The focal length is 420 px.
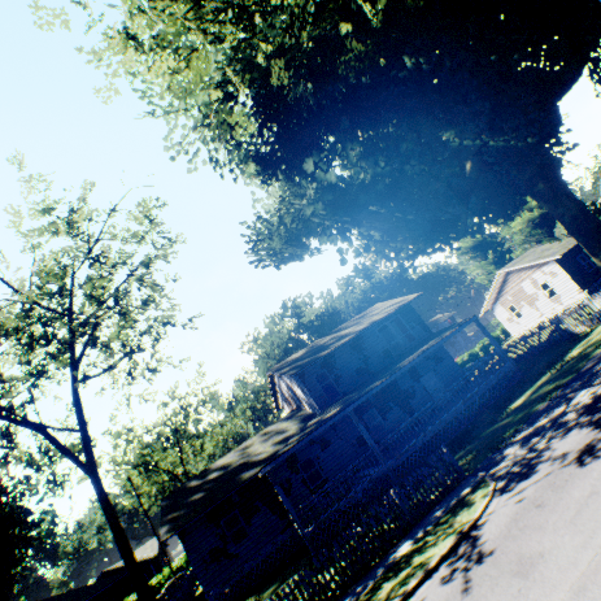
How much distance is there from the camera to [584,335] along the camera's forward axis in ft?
75.1

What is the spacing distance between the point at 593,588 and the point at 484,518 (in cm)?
487

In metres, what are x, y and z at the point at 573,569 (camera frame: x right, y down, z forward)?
(4.55, 4.44, 6.91)

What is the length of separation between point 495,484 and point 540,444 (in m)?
2.00

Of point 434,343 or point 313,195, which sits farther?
point 434,343

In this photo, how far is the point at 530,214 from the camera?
38927 millimetres

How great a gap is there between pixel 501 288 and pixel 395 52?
2707cm

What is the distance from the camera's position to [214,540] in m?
23.4

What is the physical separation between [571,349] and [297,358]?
17.3m

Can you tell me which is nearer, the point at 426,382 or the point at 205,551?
the point at 205,551

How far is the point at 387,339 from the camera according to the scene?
34.9m

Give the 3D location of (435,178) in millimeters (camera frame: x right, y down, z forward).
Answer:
(7757, -6995, 22817)

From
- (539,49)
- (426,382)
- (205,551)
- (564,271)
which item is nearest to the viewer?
(539,49)

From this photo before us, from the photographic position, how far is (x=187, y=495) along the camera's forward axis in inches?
1036

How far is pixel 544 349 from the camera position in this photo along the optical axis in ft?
88.5

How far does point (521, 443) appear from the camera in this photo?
45.7 feet

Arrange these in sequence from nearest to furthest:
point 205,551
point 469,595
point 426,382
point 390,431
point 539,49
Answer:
point 469,595
point 539,49
point 205,551
point 390,431
point 426,382

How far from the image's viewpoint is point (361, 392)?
23.5 m

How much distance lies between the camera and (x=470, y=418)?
2277cm

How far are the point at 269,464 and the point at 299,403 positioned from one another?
10390 millimetres

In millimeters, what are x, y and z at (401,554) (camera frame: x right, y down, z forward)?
(2992, 7341, 12397)

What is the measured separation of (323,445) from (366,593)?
14393 mm

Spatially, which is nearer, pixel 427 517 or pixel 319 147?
pixel 427 517
